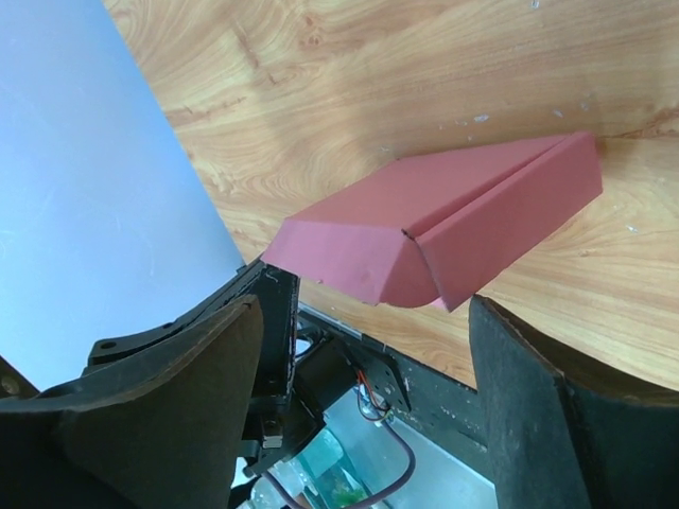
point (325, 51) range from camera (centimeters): 26.7
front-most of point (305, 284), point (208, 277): point (305, 284)
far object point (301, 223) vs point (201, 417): point (301, 223)
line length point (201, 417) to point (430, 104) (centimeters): 18.3
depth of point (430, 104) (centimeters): 22.2
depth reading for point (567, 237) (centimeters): 19.9
